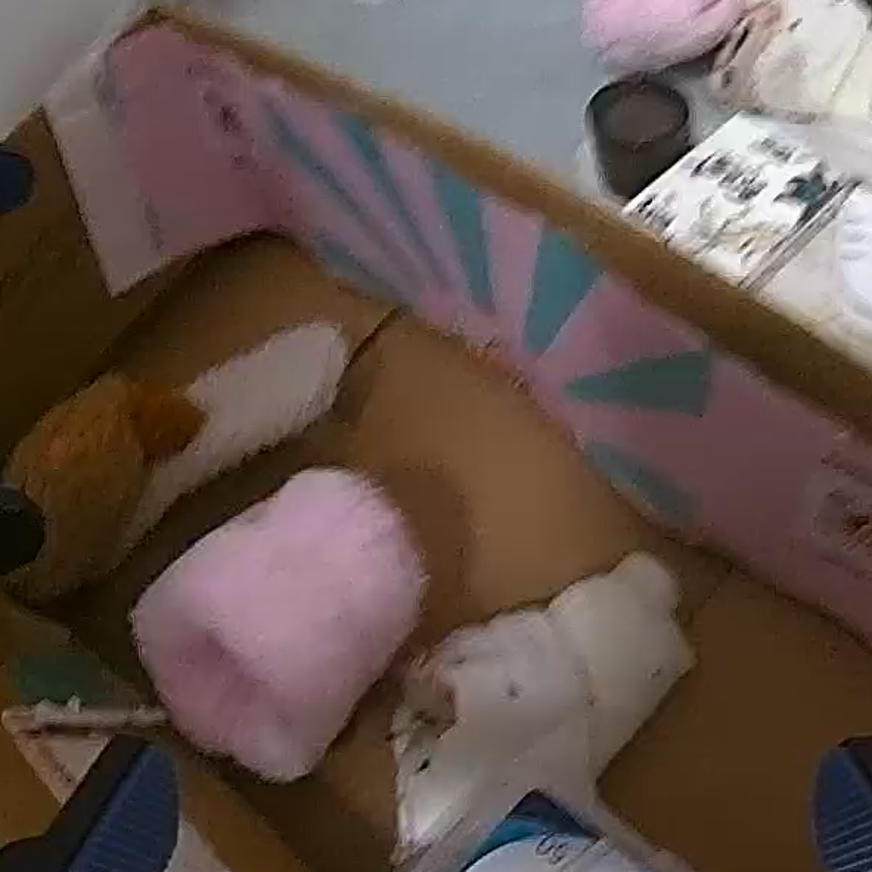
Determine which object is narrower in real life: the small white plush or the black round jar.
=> The black round jar.
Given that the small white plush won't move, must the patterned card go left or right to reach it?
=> Left.
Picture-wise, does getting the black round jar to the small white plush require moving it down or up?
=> Down.
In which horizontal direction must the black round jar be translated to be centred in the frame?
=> Left.
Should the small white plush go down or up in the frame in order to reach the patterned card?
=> Up.
